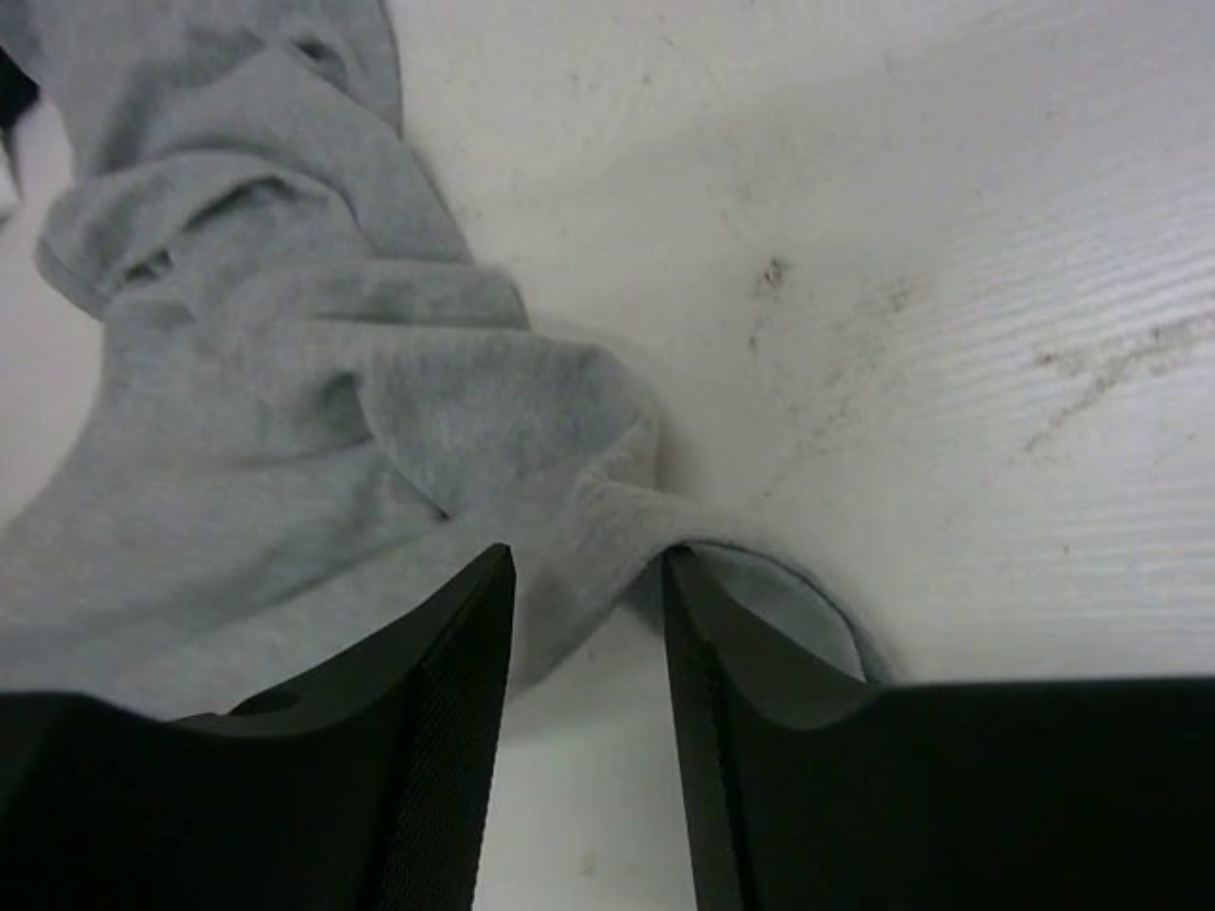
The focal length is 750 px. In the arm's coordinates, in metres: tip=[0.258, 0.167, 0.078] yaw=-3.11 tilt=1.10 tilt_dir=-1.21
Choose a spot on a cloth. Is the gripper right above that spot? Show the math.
Cloth: at (335, 412)
Going straight down, the gripper lands at: (642, 559)
Offset right in the picture ≈ -0.129 m
Offset up in the picture ≈ 0.052 m
Picture right, in the arm's axes = (cos(yaw), sin(yaw)) = (cos(-3.11), sin(-3.11)) = (-1.000, -0.032)
Picture up, in the arm's axes = (-sin(yaw), cos(yaw)) = (0.032, -1.000)
Move = offset right × picture right + offset up × picture up = -0.129 × (-1.000, -0.032) + 0.052 × (0.032, -1.000) = (0.131, -0.048) m
Target = tip + move = (0.258, 0.167) + (0.131, -0.048) = (0.389, 0.119) m
Length of the move = √(0.131² + (-0.048)²) = 0.140 m
Lined up (within 0.02 m)? 0.140 ≥ 0.02, so no
